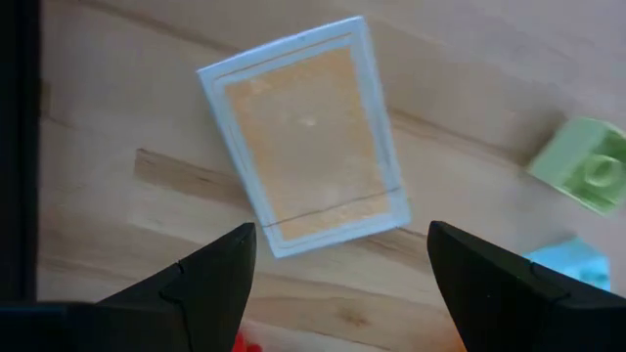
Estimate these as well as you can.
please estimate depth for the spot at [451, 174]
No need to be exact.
157 millimeters.
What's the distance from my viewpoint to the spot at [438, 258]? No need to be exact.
98 millimeters.
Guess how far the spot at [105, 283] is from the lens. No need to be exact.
180 millimeters.
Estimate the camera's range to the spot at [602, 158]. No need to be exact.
131 millimeters.
